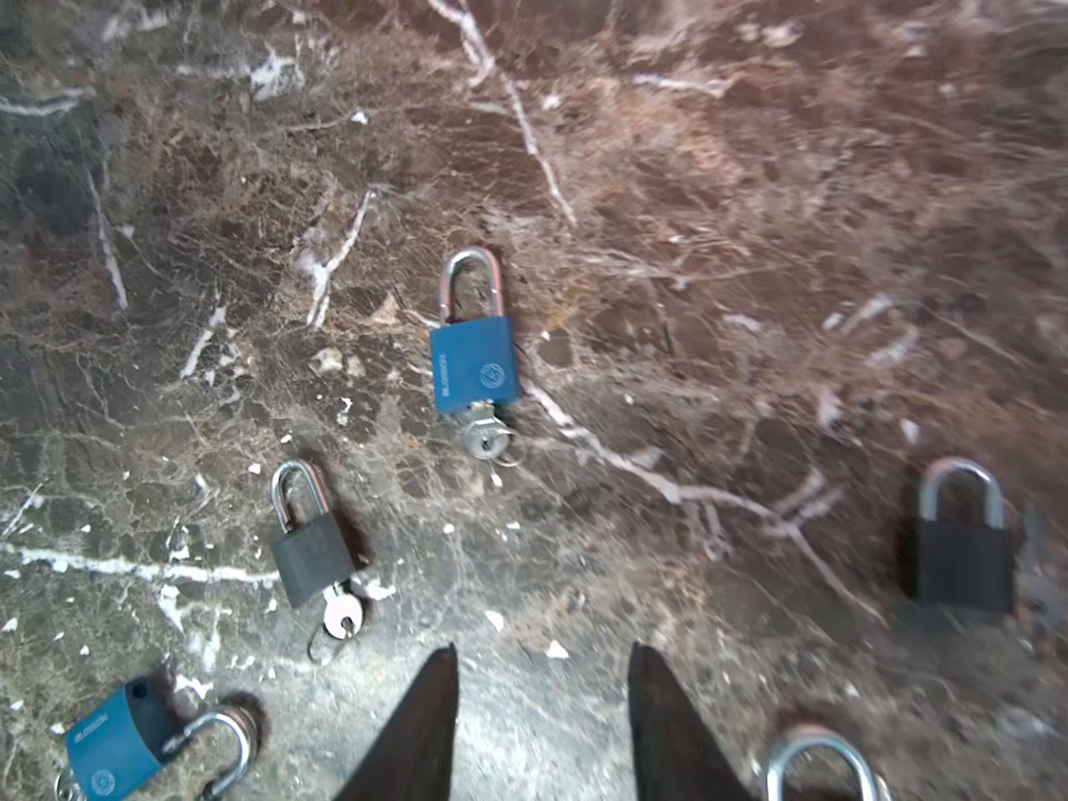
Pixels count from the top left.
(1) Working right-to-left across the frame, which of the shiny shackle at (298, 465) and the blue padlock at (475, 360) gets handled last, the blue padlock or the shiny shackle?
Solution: the shiny shackle
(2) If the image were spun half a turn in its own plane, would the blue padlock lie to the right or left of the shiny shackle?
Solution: left
